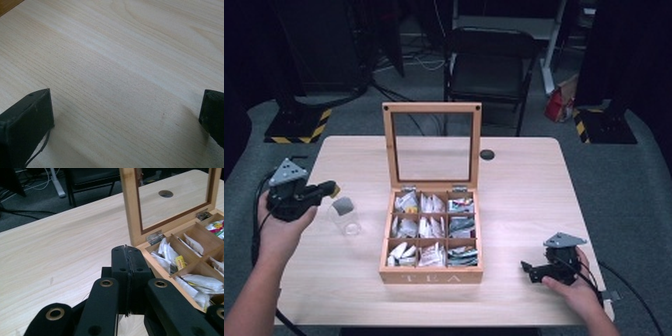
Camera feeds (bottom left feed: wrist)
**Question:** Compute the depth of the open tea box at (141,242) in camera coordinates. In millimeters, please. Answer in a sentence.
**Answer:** From the lens, the open tea box at (141,242) is about 294 millimeters away.

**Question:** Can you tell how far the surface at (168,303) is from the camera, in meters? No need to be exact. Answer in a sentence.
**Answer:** Measured from the camera, the surface at (168,303) is 0.06 meters away.

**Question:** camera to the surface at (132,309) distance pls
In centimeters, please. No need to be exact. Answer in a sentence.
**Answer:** Seen from the camera, the surface at (132,309) lies at a depth of 9 centimeters.

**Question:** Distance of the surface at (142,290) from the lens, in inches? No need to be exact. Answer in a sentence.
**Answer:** The camera sees the surface at (142,290) at a depth of 3 inches.

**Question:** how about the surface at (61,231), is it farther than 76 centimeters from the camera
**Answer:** No.

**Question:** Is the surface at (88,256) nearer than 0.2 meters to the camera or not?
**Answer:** No.

